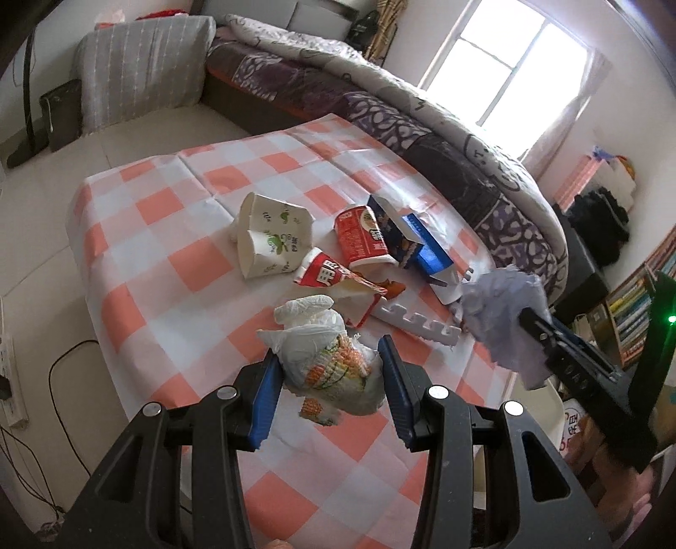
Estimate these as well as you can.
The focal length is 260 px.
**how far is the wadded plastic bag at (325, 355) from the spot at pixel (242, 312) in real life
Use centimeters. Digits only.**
16.0

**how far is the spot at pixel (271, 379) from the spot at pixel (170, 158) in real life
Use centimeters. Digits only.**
39.7

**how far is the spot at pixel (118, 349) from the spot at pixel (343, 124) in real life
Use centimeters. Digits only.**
69.3

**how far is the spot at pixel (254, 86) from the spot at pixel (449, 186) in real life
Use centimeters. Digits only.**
79.3

